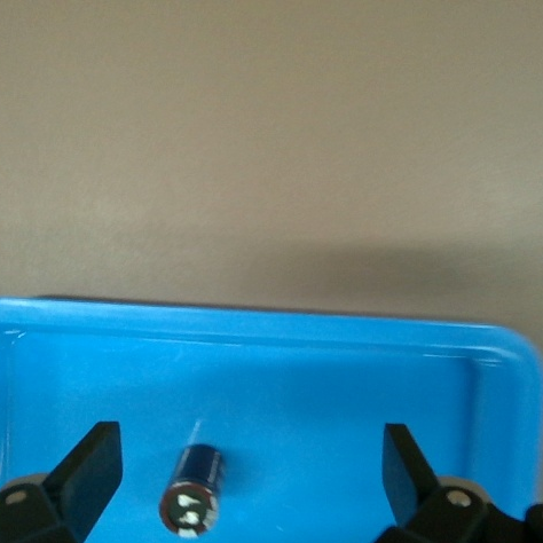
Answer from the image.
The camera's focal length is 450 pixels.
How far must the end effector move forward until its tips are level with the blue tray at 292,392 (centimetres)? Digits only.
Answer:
10.6
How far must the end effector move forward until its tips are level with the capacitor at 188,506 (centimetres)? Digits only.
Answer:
5.4
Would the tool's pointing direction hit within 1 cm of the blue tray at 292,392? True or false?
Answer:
false
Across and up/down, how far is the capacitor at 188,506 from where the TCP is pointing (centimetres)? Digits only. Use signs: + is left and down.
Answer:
(3.6, 5.8)
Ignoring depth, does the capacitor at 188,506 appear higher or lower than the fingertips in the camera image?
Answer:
lower
